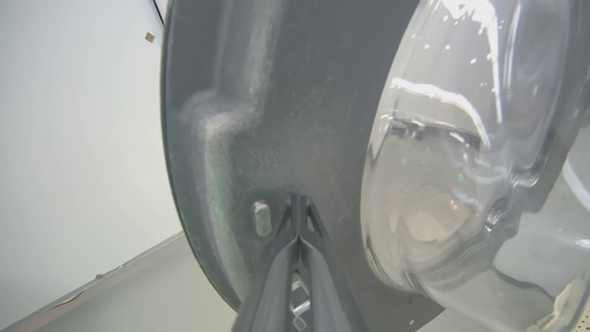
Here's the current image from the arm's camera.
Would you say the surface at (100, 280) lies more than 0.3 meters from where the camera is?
yep
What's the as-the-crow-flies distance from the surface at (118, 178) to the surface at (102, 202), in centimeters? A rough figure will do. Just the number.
8
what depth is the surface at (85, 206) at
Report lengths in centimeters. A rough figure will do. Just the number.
57
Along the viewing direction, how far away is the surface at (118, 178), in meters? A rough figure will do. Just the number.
0.59
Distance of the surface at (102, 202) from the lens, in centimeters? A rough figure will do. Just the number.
59
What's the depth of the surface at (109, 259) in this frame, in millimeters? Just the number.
671
